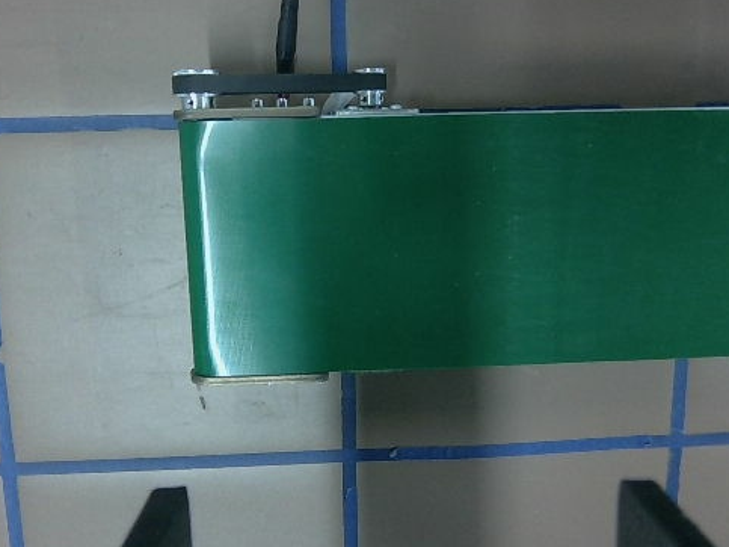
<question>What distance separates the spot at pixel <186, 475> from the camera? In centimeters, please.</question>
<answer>50.2 centimeters</answer>
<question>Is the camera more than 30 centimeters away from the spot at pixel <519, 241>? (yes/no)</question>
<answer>yes</answer>
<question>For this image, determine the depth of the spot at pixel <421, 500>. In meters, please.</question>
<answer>0.520 meters</answer>
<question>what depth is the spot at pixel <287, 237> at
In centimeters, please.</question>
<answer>39.7 centimeters</answer>
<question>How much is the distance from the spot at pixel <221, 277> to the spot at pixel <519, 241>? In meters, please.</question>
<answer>0.174 meters</answer>
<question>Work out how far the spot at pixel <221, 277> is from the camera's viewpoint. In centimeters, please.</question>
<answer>39.8 centimeters</answer>
